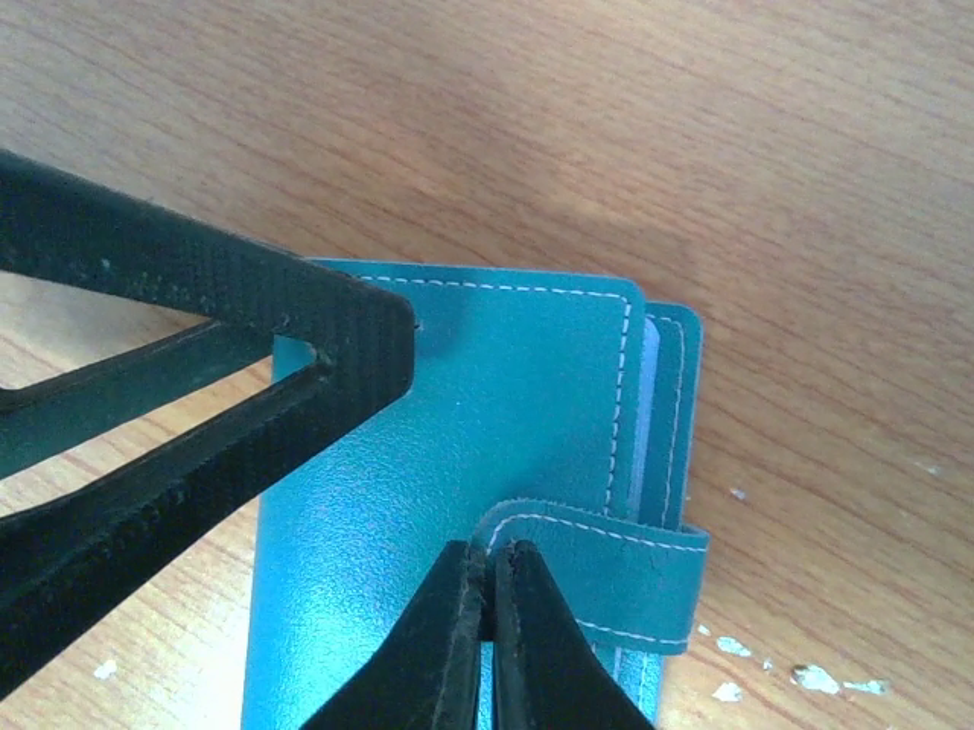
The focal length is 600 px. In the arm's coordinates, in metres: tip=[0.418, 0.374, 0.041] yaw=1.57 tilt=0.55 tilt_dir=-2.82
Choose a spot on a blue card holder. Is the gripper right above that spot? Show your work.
Blue card holder: pixel (542, 425)
Where the gripper would land: (520, 526)
Error right in the image ≈ 0.007 m
Error up in the image ≈ 0.022 m
Image right, in the arm's axes = (cos(yaw), sin(yaw)) = (cos(1.57), sin(1.57)) = (0.001, 1.000)
Image up, in the arm's axes = (-sin(yaw), cos(yaw)) = (-1.000, 0.001)
Move = error right × image right + error up × image up = 0.007 × (0.001, 1.000) + 0.022 × (-1.000, 0.001) = (-0.022, 0.007) m
Target = tip + move = (0.418, 0.374) + (-0.022, 0.007) = (0.396, 0.381) m
Length of the move = √((-0.022)² + 0.007²) = 0.023 m
Lined up (within 0.02 m)? 0.023 ≥ 0.02, so no
